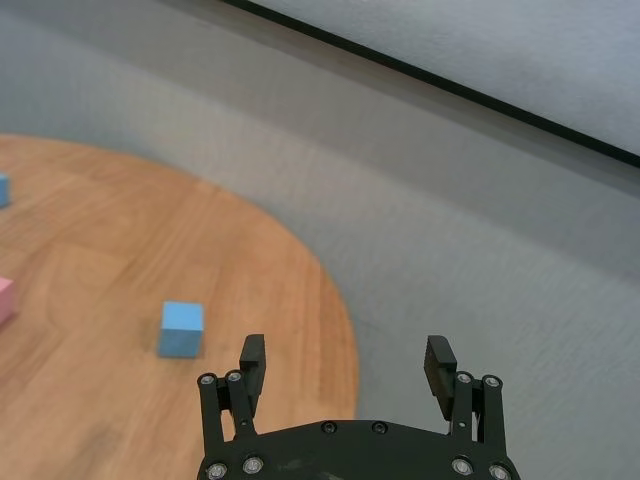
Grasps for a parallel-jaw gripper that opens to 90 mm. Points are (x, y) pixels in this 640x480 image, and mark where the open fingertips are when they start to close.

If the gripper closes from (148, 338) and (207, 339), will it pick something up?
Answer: Yes

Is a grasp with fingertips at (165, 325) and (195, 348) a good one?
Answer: No

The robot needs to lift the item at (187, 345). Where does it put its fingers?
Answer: [[143, 335], [210, 339]]

